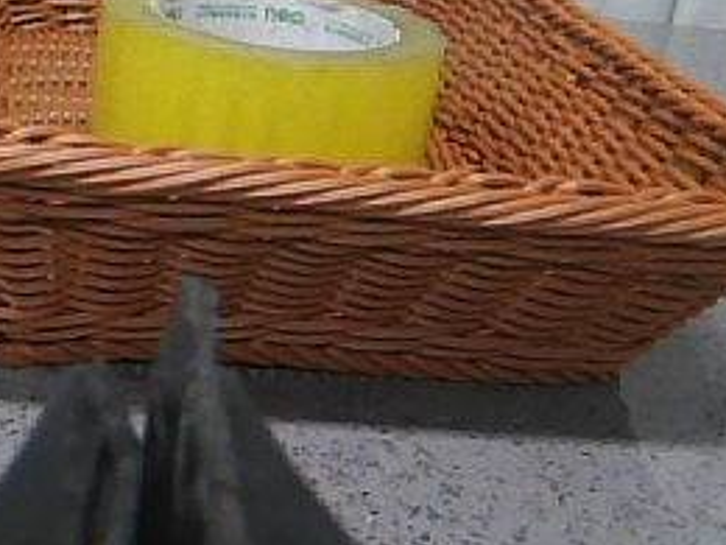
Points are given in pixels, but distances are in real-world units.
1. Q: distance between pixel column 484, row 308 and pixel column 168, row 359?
21.9cm.
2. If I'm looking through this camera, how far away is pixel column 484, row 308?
34.0cm.
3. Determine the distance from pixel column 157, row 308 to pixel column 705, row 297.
13.3cm.
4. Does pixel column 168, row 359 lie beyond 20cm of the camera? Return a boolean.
False
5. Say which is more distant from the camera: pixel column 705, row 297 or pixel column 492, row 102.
Pixel column 492, row 102.
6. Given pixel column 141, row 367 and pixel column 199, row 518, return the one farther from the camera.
Pixel column 141, row 367.
